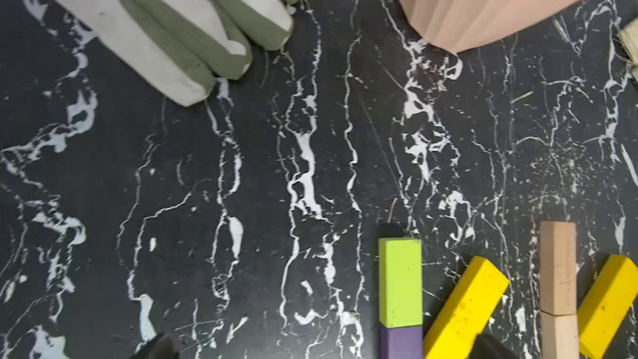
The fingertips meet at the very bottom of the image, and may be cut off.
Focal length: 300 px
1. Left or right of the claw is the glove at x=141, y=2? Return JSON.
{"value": "left"}
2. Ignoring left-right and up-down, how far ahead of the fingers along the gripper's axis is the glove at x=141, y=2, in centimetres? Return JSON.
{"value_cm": 17.1}
